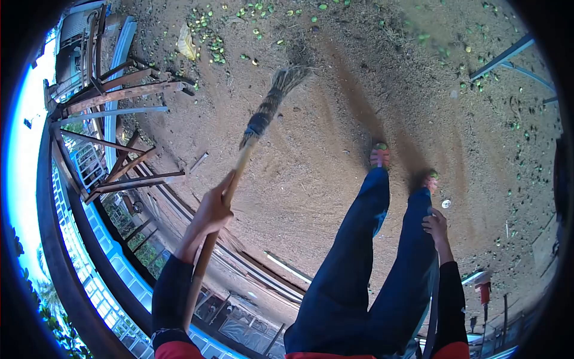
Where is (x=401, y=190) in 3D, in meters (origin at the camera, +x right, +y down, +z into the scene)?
(0.616, 0.052, 0.866)

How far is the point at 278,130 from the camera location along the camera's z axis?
1026mm

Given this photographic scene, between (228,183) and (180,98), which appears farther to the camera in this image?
(180,98)

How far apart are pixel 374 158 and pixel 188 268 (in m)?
0.867

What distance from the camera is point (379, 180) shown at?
0.744 metres

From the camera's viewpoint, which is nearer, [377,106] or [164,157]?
[377,106]

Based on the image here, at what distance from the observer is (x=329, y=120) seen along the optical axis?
86.8 cm

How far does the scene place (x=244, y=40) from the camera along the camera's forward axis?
0.795 m

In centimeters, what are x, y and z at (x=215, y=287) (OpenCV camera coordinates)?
(-232.7, 339.4, 479.2)

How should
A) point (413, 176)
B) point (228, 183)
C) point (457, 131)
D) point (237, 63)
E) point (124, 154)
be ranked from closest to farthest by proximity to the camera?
1. point (228, 183)
2. point (457, 131)
3. point (413, 176)
4. point (237, 63)
5. point (124, 154)

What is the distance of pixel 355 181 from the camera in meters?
0.974

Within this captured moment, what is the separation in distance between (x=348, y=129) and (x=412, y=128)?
0.329 meters

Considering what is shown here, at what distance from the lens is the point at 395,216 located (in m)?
0.970

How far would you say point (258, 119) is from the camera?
0.517 meters

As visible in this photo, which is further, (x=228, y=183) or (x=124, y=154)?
(x=124, y=154)

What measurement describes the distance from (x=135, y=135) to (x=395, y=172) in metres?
3.095

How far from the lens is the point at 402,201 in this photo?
2.956ft

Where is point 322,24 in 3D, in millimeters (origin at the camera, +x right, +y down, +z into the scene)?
(156, -728, 612)

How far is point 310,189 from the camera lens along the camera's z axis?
3.779 ft

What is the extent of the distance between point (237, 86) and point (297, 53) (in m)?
0.432

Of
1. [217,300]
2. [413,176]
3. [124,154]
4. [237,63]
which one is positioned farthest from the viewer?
[217,300]

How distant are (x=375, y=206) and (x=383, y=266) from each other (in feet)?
3.078

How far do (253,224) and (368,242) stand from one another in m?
1.276
